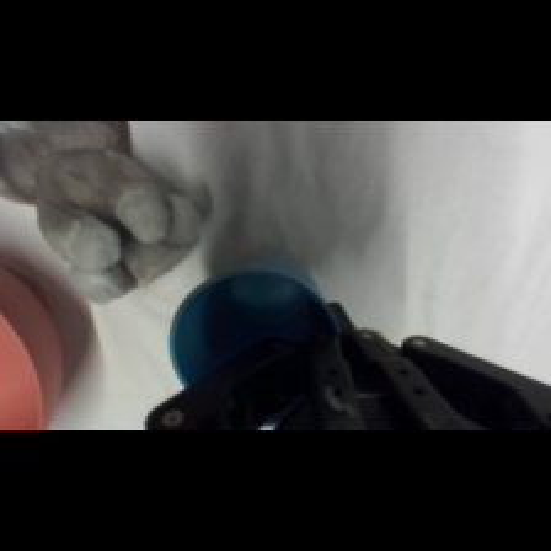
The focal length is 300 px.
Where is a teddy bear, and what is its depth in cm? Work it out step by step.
Location: (116, 227)
Opposite edges: (43, 230), (132, 156)
Apparent size = sqrt((132 - 43)^2 + (230 - 156)^2) = 116 px
Physical size: about 5.7 cm
Depth = focal length * physical size / apparent size = 300 * 5.7 / 116 = 14.7 cm
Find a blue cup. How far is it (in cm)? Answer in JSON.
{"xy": [271, 296], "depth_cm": 19.6}
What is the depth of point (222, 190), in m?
0.20
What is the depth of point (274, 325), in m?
0.20
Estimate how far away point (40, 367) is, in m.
0.16
